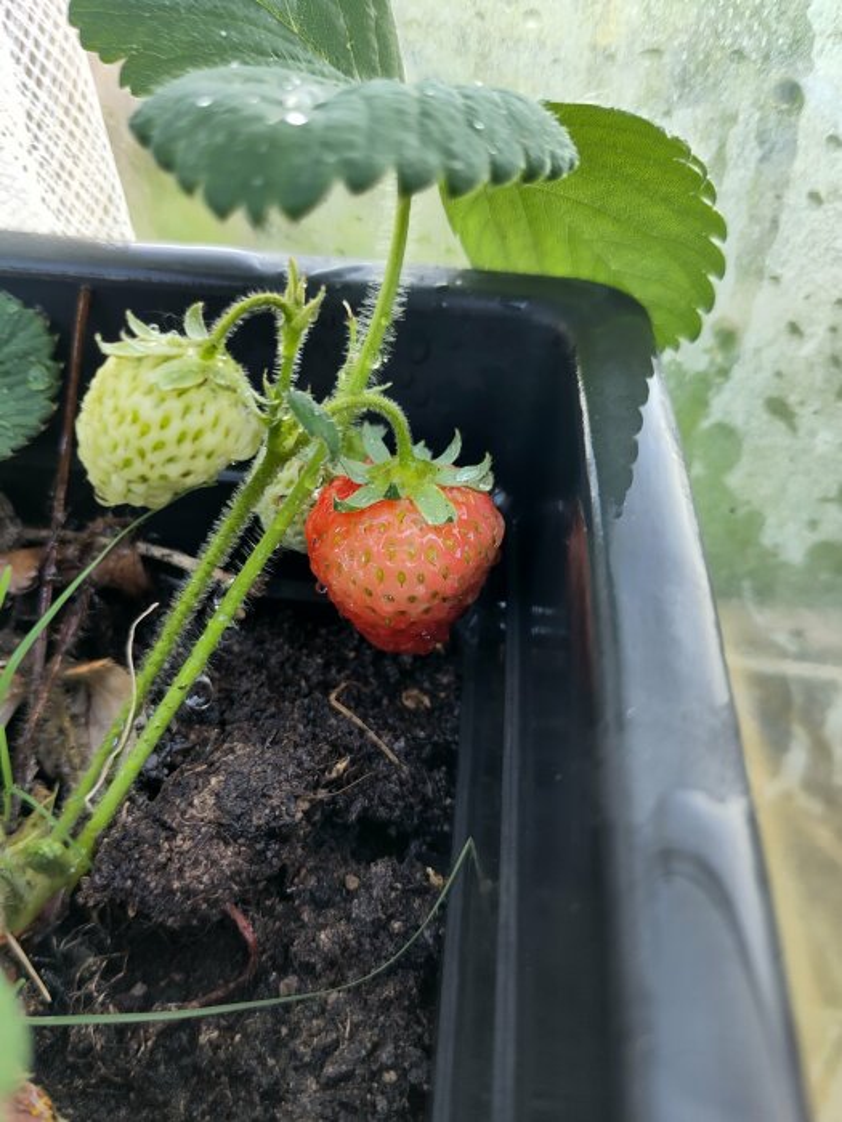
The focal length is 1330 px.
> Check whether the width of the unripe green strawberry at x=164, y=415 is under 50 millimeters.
Yes.
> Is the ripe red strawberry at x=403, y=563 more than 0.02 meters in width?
Yes.
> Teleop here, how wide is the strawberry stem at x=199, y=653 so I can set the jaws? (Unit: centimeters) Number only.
0.3
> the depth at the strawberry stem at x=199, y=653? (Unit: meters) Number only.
0.213
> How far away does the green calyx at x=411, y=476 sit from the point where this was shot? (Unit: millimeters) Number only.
234
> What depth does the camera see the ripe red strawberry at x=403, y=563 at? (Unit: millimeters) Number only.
229
